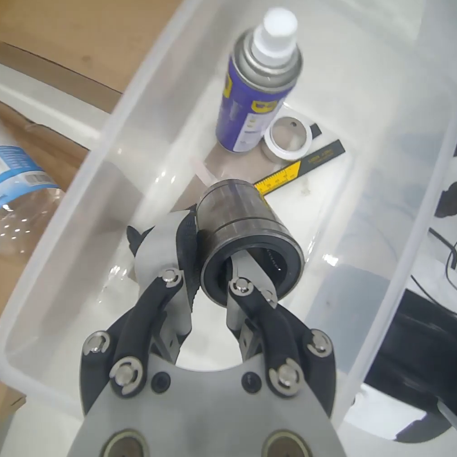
<question>With respect to the dark metal cylindrical bearing near (237, 234), what is the relative position of the yellow-and-black caliper near (301, 167) along the camera's left/right, up/down and forward/back axes? (in millimeters) A rough figure will do.</question>
<answer>right by 80; up by 65; forward by 111</answer>
<question>Quick check: is the blue spray can near (254, 98) less than 85mm wide?</question>
<answer>yes</answer>
<question>Is the white tape roll near (288, 137) at a larger or smaller distance from the camera than the blue spray can near (254, 98)? Say farther or closer.</question>
<answer>farther</answer>
<question>To be placed on the white tape roll near (288, 137), does the dark metal cylindrical bearing near (237, 234) have to go down or up in the frame?</question>
<answer>up</answer>
<question>The blue spray can near (254, 98) stays where it is. Does the yellow-and-black caliper near (301, 167) need to move up or down in the image to get there?</question>
<answer>up</answer>
